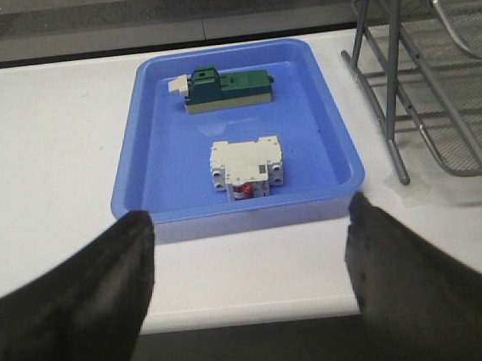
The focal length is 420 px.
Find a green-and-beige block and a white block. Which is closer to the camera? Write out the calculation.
Green-and-beige block: pixel (228, 90), depth ~ 54.6 cm
White block: pixel (247, 168), depth ~ 42.8 cm
Comparison: 42.8 < 54.6
Answer: white block
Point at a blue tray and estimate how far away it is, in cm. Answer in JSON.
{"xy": [160, 200], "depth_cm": 45.3}
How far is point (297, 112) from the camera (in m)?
0.545
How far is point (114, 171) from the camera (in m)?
0.497
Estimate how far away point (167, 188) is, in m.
0.465
